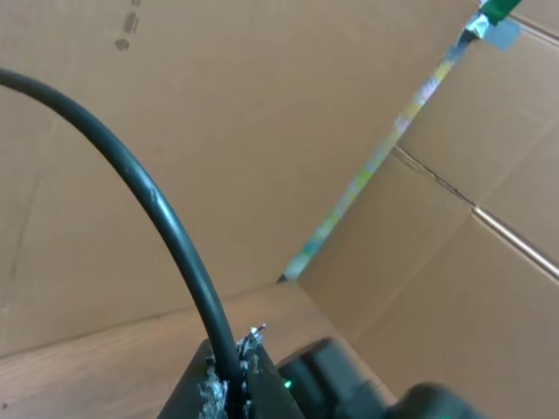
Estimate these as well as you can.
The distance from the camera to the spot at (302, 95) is 68.5 centimeters.
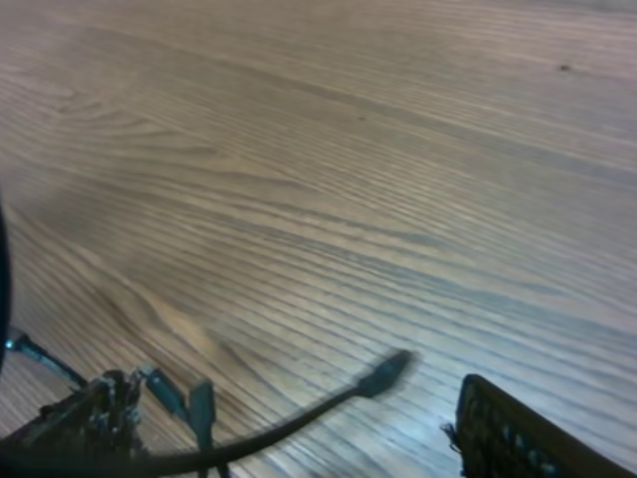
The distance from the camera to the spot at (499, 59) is 34.3 centimeters.
